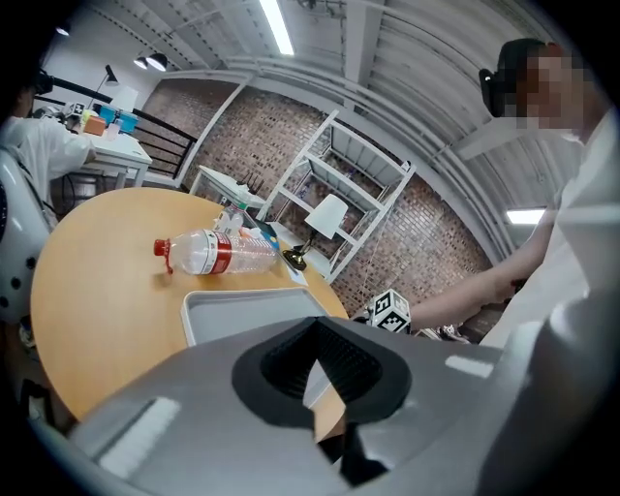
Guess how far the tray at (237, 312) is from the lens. 27 centimetres
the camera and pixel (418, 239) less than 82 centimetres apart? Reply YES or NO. NO
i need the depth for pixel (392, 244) 185 centimetres
